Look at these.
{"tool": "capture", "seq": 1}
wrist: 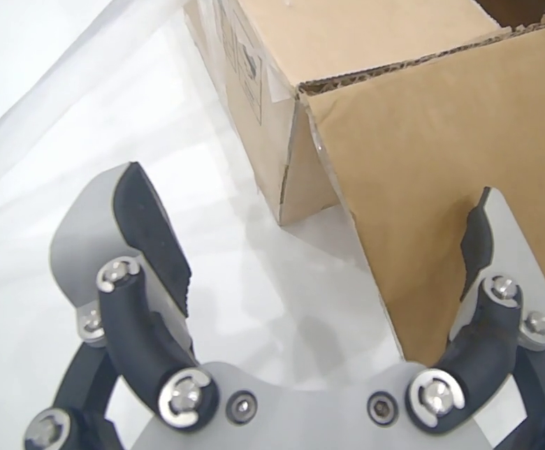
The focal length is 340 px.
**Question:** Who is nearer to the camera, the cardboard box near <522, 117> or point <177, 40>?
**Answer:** the cardboard box near <522, 117>

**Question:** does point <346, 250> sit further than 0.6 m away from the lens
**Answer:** no

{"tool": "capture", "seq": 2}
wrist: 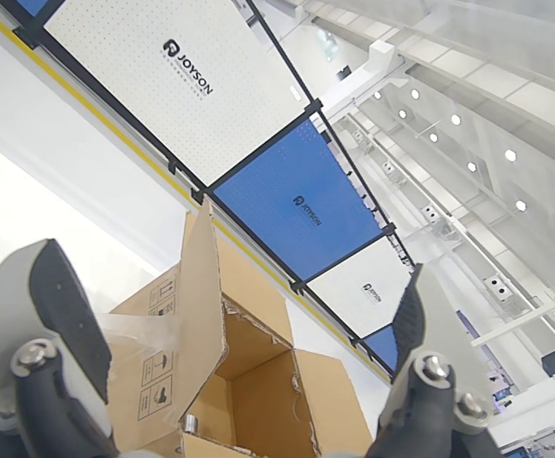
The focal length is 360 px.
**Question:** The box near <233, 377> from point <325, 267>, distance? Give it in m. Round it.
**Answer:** 2.91 m

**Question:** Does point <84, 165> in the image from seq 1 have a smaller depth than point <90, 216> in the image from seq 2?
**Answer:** yes

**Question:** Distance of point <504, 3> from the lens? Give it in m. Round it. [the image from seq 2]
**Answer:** 5.52 m

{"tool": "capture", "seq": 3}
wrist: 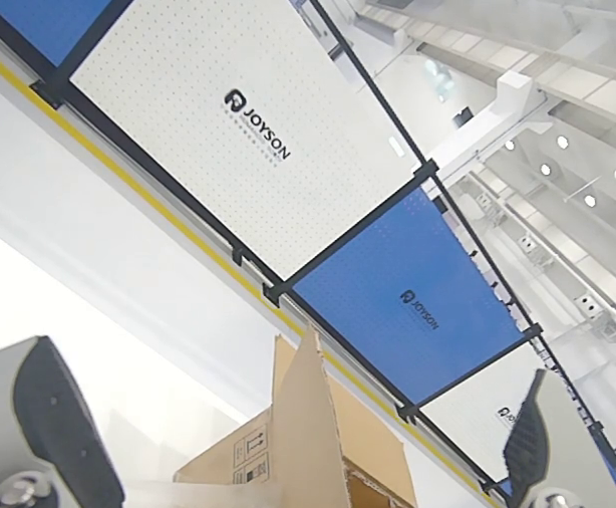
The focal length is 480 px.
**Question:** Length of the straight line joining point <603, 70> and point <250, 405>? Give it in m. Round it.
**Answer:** 6.48 m

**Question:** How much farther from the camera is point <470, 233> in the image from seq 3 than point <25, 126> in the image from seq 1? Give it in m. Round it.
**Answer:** 2.66 m

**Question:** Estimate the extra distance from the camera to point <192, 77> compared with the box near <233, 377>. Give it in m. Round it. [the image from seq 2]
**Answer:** 1.60 m

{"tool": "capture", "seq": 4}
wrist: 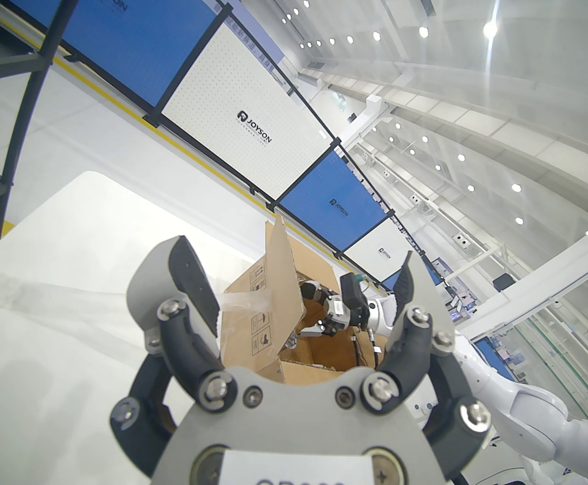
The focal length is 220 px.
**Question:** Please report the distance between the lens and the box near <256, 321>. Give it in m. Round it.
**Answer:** 0.39 m

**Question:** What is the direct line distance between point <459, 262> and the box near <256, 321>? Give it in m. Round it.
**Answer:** 7.34 m

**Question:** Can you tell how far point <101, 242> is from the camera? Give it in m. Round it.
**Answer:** 0.40 m

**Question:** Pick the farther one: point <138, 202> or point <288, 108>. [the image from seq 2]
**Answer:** point <288, 108>

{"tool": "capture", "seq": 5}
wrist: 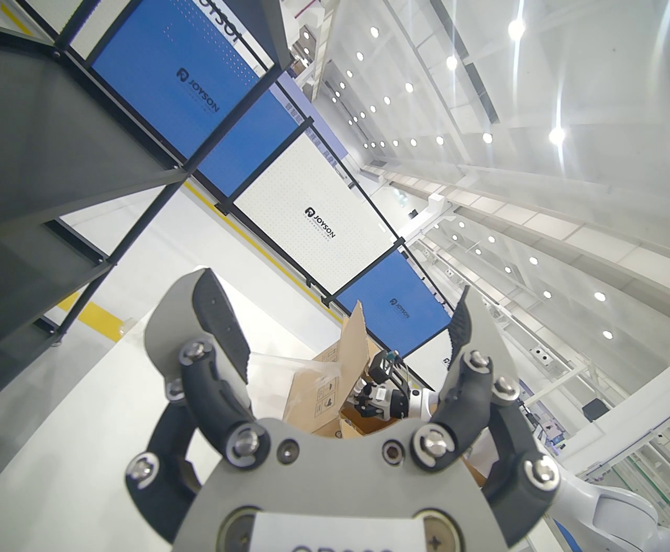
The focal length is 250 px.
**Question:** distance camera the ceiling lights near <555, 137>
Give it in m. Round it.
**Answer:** 4.43 m

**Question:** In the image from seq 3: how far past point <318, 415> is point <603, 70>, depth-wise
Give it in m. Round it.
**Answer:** 5.94 m

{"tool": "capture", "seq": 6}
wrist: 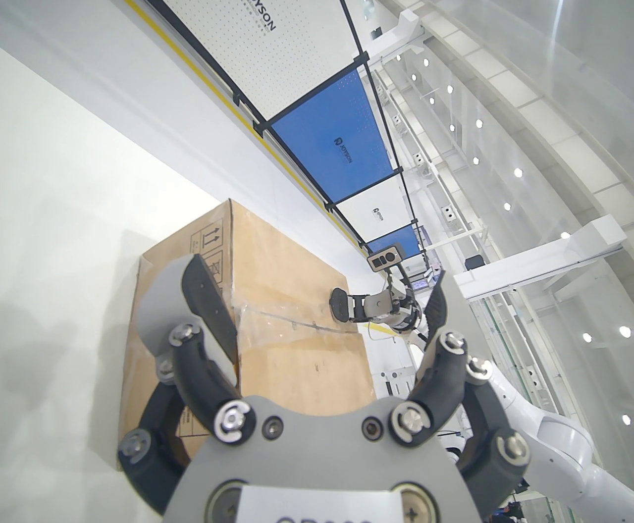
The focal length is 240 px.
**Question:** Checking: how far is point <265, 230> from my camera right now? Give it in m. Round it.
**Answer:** 0.28 m

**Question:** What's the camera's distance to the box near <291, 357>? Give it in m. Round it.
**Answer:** 0.24 m

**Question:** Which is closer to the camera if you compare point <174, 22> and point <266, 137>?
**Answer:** point <174, 22>

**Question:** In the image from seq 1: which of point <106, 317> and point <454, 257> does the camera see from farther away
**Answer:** point <454, 257>

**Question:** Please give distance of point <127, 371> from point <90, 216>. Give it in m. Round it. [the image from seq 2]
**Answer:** 1.39 m

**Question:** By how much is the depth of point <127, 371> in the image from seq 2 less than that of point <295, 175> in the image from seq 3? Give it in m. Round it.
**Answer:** 2.18 m

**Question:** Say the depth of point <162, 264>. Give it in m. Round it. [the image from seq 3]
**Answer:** 2.12 m

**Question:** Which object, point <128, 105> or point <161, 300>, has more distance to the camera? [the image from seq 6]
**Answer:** point <128, 105>

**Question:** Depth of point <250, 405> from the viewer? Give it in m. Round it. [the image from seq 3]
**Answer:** 1.92 m

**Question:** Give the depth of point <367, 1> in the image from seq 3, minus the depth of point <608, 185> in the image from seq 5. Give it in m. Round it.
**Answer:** 3.57 m

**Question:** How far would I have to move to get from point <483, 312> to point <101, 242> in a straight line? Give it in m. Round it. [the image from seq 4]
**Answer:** 6.96 m

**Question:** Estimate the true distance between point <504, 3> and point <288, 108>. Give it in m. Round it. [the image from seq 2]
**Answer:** 5.09 m

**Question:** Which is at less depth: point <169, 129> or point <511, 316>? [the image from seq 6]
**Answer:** point <169, 129>

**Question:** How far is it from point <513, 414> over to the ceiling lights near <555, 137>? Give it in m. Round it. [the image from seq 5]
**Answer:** 6.51 m

